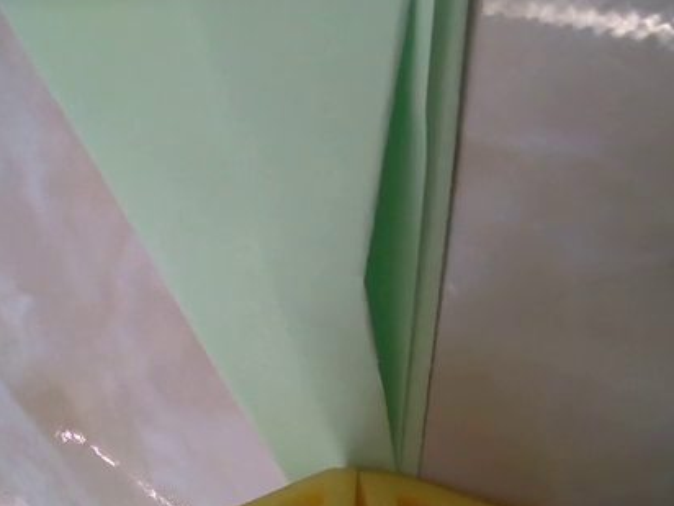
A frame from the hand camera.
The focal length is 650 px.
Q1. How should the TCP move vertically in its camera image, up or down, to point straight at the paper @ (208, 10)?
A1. Up

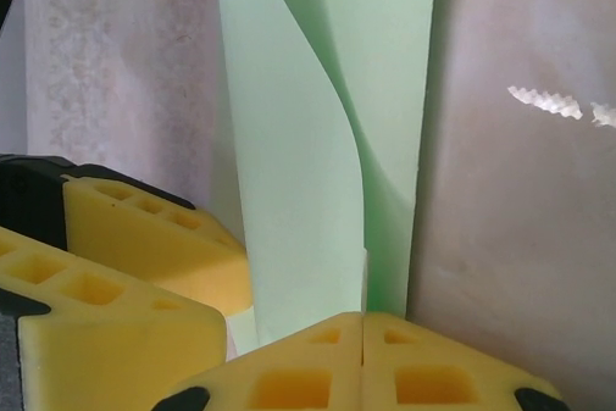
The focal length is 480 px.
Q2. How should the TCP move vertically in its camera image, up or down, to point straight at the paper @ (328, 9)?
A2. Up

